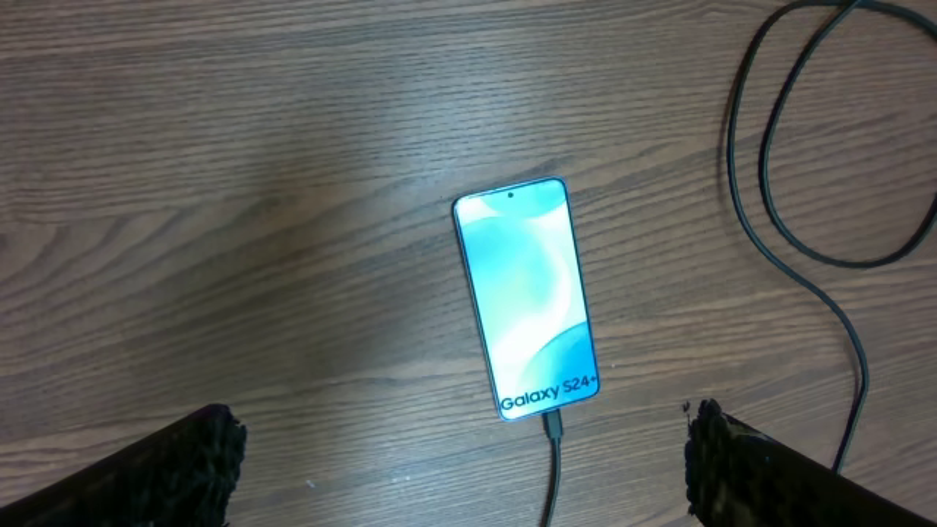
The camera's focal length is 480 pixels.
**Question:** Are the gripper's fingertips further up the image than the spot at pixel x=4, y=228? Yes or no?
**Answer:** no

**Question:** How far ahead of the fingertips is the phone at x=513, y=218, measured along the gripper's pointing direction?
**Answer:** ~217 mm

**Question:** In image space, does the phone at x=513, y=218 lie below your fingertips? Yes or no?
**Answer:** no

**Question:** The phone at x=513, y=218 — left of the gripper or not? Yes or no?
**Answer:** no

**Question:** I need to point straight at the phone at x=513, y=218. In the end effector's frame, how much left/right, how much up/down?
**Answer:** 28 mm right, 36 mm down

